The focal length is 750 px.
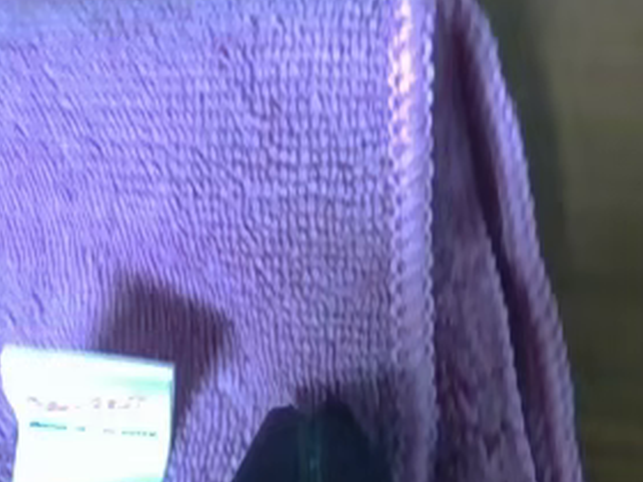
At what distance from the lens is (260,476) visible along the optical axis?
75 mm

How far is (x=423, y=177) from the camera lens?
10.6cm

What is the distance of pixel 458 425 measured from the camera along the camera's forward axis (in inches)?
4.25

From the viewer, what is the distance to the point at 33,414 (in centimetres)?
11.7

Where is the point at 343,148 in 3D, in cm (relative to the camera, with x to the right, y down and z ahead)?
(0.3, -1.4, 10.8)

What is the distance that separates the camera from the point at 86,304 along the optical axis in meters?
0.117

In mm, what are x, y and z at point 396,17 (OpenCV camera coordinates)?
(11, -33, 107)

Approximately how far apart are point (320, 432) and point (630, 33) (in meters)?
0.076

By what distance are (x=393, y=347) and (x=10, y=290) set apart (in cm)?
6.3

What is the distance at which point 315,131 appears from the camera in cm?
10.9

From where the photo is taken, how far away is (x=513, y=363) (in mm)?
108

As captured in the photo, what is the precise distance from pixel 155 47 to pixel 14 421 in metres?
0.063

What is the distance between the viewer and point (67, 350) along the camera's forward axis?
11.8 cm

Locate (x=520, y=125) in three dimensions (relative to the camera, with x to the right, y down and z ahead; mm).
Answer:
(30, -18, 114)

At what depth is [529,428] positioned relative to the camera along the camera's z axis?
10.7cm

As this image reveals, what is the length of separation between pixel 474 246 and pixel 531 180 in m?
0.014

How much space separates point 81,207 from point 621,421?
86 millimetres
